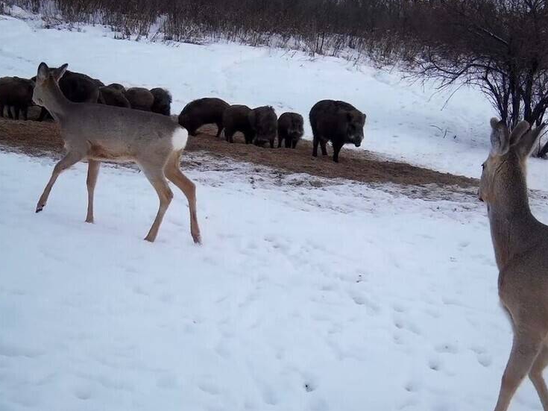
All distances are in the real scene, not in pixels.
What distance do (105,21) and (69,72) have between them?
1335cm

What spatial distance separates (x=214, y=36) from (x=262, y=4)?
585cm

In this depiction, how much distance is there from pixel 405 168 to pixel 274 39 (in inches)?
638

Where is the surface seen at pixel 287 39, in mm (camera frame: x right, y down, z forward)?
(647, -8026, 27563)

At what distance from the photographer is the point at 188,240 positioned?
6928 millimetres

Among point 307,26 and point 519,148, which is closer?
point 519,148

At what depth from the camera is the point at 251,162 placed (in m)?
11.7

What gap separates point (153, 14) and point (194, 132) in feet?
44.9

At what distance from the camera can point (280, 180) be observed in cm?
1062

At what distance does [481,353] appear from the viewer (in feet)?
16.8

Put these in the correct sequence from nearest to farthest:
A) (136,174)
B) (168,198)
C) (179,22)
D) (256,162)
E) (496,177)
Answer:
(496,177)
(168,198)
(136,174)
(256,162)
(179,22)

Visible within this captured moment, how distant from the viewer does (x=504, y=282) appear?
12.9 feet

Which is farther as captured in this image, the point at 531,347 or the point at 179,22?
the point at 179,22

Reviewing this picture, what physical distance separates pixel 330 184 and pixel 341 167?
2050 millimetres

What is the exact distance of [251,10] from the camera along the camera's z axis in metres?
29.4

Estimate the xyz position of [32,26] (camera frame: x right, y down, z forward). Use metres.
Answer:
(-9.87, -7.31, 23.31)

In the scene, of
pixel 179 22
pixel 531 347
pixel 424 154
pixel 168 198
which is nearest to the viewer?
pixel 531 347

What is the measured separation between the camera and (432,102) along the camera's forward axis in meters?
22.5

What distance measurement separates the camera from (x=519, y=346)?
3.75m

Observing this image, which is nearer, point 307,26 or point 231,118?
point 231,118

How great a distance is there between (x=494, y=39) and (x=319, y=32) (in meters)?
12.3

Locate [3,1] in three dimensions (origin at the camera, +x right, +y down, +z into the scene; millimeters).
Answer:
(-12033, -9051, 25366)

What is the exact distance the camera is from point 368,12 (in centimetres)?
3345
